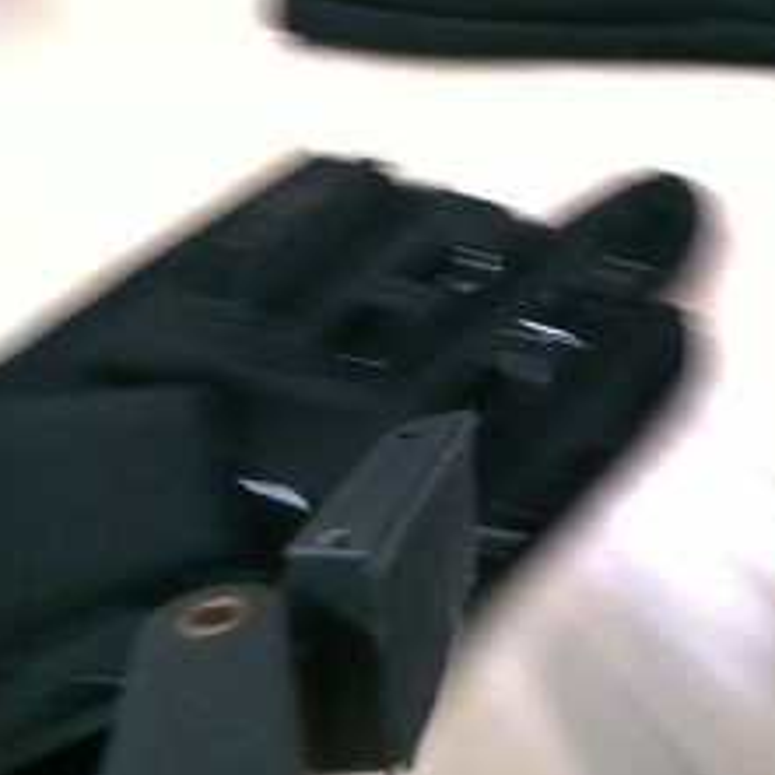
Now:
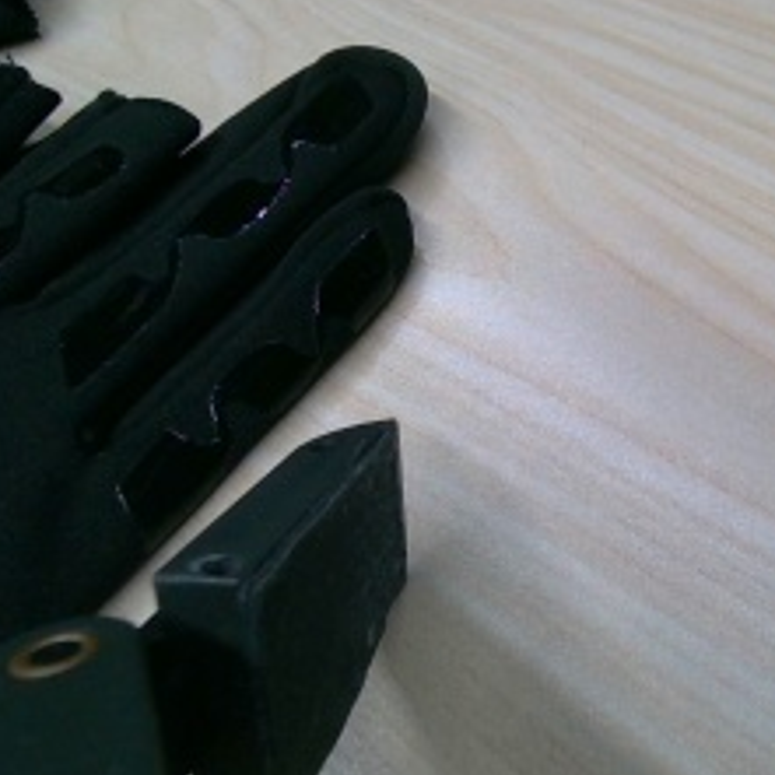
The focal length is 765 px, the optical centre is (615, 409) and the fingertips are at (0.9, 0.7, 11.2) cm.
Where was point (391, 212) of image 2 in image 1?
[669, 321]
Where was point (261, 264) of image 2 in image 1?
[574, 360]
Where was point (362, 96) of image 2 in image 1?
[661, 215]
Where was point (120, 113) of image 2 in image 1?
[460, 211]
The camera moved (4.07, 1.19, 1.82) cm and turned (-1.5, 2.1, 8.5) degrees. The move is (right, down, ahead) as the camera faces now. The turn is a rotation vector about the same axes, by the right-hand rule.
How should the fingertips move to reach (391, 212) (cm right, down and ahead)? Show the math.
In image 1: (669, 321)
Lens distortion: small
With the camera's turn undone = (669, 321) rotated by (1.5, -2.1, -8.5) degrees = (626, 296)
Shift in x = 626 - 391 = 235 px
Pixels from centre = 626 - 615 = 11 px
Depth = (focal length * move right - pixels from centre * move ahead) / shift = (765 * 4.07 - 11 * 1.82) / 235 = (3113.55 - 20.02) / 235 = 3093.53 / 235 = 13.2 cm
Right of the camera = (x - centre x) * depth / focal length = (391 - 615) * 13.2 / 765 = -3.9 cm
Down from the camera = (y - centre y) * depth / focal length = (212 - 409) * 13.2 / 765 = -3.4 cm
From the fingertips = (right, down, depth) - fingertips = (-3.9, -3.4, 13.2) - (0.9, 0.7, 11.2) = (-4.8, -4.1, 2.0) cm
Between the fingers? no
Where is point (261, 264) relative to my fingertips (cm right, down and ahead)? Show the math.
In image 1: (574, 360)
Lens distortion: small
With the camera's turn undone = (574, 360) rotated by (1.5, -2.1, -8.5) degrees = (537, 348)
Shift in x = 537 - 261 = 276 px
Pixels from centre = 537 - 615 = -78 px
Depth = (focal length * move right - pixels from centre * move ahead) / shift = (765 * 4.07 - (-78) * 1.82) / 276 = (3113.55 - (-141.96)) / 276 = 3255.51 / 276 = 11.8 cm
Right of the camera = (x - centre x) * depth / focal length = (261 - 615) * 11.8 / 765 = -5.5 cm
Down from the camera = (y - centre y) * depth / focal length = (264 - 409) * 11.8 / 765 = -2.2 cm
From the fingertips = (right, down, depth) - fingertips = (-5.5, -2.2, 11.8) - (0.9, 0.7, 11.2) = (-6.4, -2.9, 0.6) cm
Between the fingers? no
